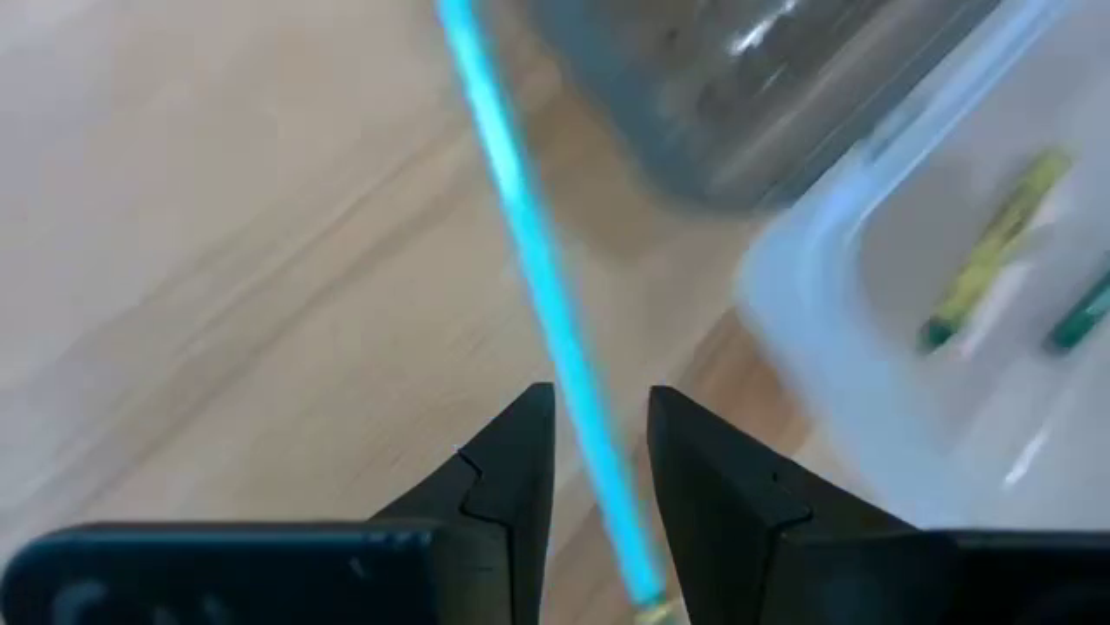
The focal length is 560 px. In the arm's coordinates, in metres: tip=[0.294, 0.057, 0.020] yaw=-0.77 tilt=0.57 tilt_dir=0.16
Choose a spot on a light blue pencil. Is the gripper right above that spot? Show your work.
Light blue pencil: pixel (519, 226)
Where the gripper would land: (567, 409)
Error right in the picture ≈ -0.013 m
Error up in the picture ≈ 0.042 m
Picture right, in the arm's axes = (cos(yaw), sin(yaw)) = (cos(-0.77), sin(-0.77)) = (0.718, -0.696)
Picture up, in the arm's axes = (-sin(yaw), cos(yaw)) = (0.696, 0.718)
Move = error right × picture right + error up × picture up = -0.013 × (0.718, -0.696) + 0.042 × (0.696, 0.718) = (0.020, 0.039) m
Target = tip + move = (0.294, 0.057) + (0.020, 0.039) = (0.314, 0.096) m
Distance to move = √(0.020² + 0.039²) = 0.044 m
Lined up (within 0.02 m)? 0.044 ≥ 0.02, so no
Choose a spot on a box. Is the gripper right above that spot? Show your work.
Box: pixel (939, 330)
Where the gripper would land: (567, 409)
Error right in the picture ≈ 0.124 m
Error up in the picture ≈ 0.021 m
Picture right, in the arm's axes = (cos(yaw), sin(yaw)) = (cos(-0.77), sin(-0.77)) = (0.718, -0.696)
Picture up, in the arm's axes = (-sin(yaw), cos(yaw)) = (0.696, 0.718)
Move = error right × picture right + error up × picture up = 0.124 × (0.718, -0.696) + 0.021 × (0.696, 0.718) = (0.104, -0.071) m
Target = tip + move = (0.294, 0.057) + (0.104, -0.071) = (0.398, -0.014) m
Distance to move = √(0.104² + (-0.071)²) = 0.126 m
Lined up (within 0.02 m)? 0.126 ≥ 0.02, so no
